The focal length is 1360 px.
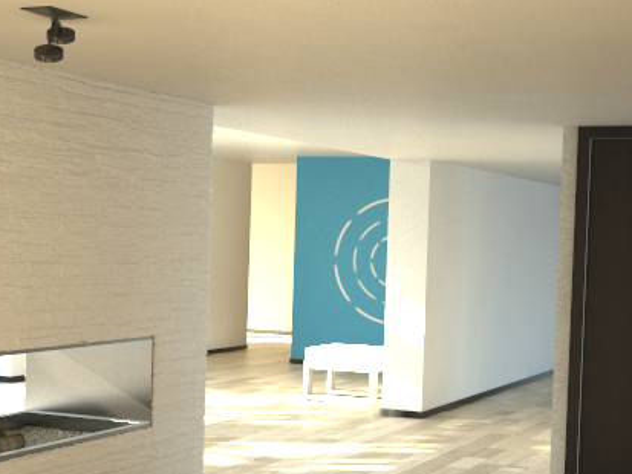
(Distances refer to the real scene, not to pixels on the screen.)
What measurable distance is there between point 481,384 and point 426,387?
1526mm

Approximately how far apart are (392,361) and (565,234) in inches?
135

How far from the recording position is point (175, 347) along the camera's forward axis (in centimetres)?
618

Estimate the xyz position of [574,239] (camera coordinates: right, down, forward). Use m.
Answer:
(1.33, 0.01, 7.06)

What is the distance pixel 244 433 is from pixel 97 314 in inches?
148

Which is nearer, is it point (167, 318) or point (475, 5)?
point (475, 5)

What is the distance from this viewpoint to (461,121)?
6.98 metres

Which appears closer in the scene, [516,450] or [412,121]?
[412,121]

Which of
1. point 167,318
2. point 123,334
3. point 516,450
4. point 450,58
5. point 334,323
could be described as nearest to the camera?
point 450,58

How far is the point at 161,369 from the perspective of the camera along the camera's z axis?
6.06m

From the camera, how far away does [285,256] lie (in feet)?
61.2

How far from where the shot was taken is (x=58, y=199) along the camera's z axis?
5.27 m

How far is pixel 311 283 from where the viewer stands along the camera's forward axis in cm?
1432

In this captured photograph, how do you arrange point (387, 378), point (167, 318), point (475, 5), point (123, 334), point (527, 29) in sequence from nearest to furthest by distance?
point (475, 5) < point (527, 29) < point (123, 334) < point (167, 318) < point (387, 378)

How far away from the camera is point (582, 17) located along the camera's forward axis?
3.73 meters

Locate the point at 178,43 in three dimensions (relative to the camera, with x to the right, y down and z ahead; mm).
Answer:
(-447, -626, 4410)

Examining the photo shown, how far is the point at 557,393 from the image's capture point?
7101 mm

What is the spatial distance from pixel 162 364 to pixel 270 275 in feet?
41.5

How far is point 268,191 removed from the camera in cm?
1876

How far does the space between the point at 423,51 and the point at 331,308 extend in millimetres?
9870

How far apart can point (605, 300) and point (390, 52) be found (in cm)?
297

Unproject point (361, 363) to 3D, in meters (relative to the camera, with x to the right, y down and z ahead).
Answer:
(0.37, 1.02, 10.96)
